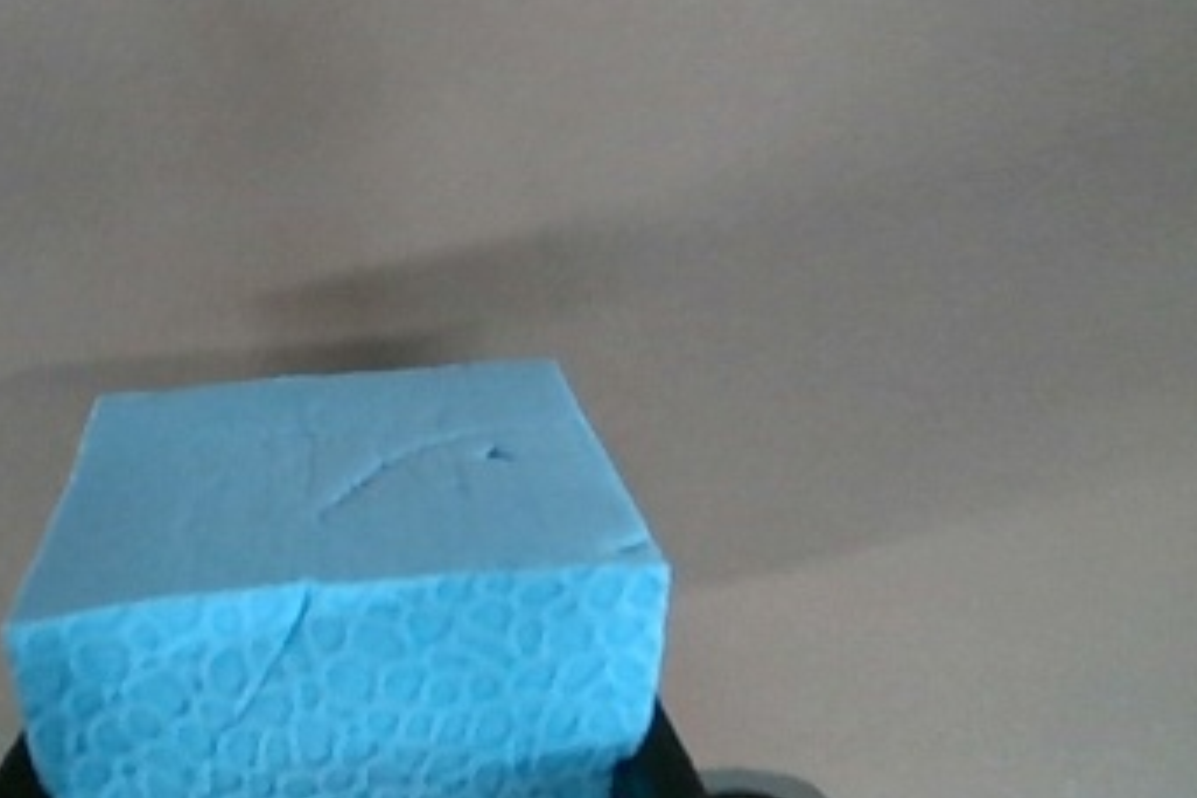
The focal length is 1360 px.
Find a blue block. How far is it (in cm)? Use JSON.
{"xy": [334, 642], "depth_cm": 12.0}
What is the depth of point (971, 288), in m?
0.210
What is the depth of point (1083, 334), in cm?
21.4
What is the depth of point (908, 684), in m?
0.234
